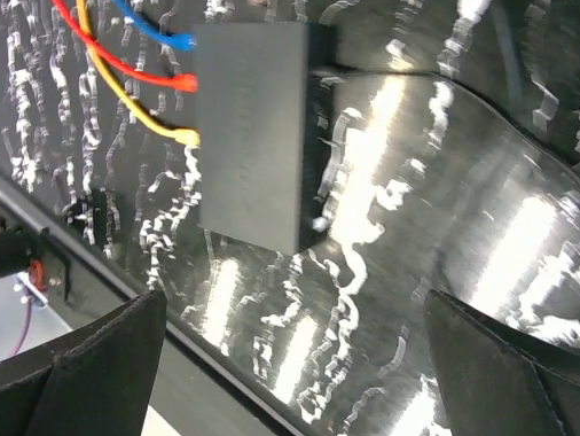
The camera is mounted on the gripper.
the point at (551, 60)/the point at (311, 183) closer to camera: the point at (551, 60)
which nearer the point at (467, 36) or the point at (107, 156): the point at (467, 36)
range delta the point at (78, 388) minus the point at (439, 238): -20 centimeters
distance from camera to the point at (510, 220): 26 centimeters
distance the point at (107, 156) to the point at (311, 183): 27 centimeters
